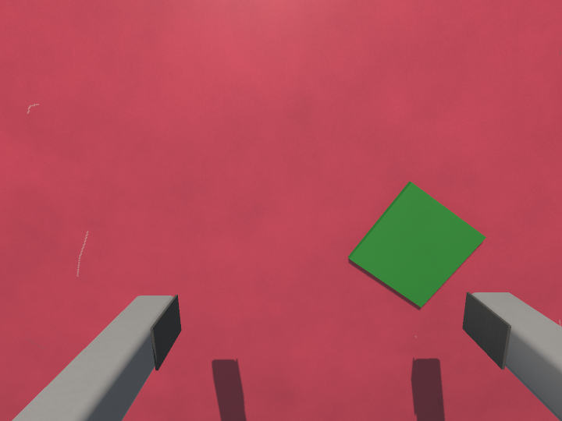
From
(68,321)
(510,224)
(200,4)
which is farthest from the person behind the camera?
(68,321)

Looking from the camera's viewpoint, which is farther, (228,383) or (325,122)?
(228,383)

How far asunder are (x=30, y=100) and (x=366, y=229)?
0.174 meters

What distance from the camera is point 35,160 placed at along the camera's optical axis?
14.5cm

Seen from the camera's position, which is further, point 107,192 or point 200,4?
point 107,192

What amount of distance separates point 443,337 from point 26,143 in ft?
0.789

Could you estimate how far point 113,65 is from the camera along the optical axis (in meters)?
0.134

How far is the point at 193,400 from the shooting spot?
0.587 feet

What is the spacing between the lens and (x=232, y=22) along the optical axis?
0.129m

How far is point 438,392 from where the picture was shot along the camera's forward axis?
0.173 meters

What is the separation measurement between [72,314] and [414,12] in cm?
23.1

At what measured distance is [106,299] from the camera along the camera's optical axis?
163 millimetres

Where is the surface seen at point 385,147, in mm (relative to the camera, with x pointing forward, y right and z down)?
(140, 50, -30)

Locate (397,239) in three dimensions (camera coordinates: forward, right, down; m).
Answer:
(0.148, 0.059, 0.015)

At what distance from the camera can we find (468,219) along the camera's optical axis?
0.147 meters

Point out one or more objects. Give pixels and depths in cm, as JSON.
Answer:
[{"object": "tile", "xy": [416, 245], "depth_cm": 14.8}]

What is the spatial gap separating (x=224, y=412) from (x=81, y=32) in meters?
0.217

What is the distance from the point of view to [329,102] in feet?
0.445
